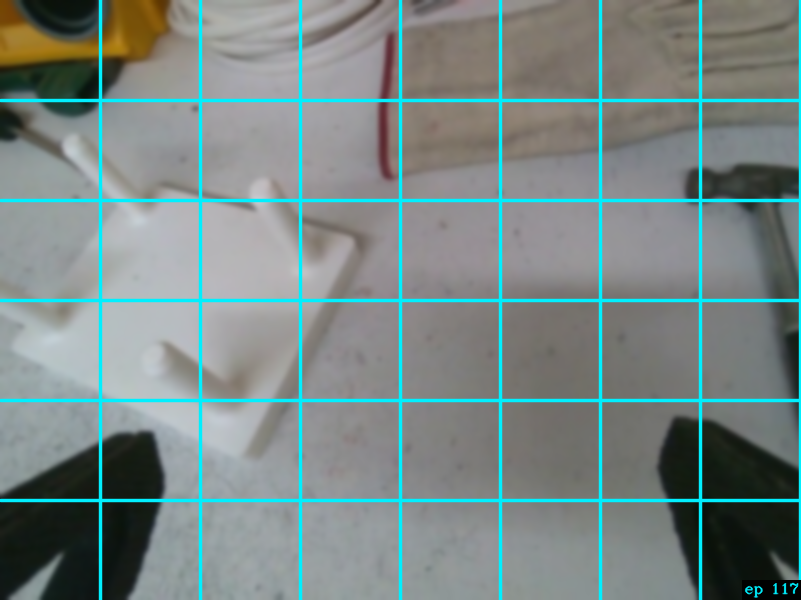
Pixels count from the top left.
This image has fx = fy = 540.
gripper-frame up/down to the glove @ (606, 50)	47 millimeters up.
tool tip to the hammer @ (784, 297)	212 millimeters.
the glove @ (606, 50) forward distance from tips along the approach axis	259 millimeters.
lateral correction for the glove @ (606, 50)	Right.
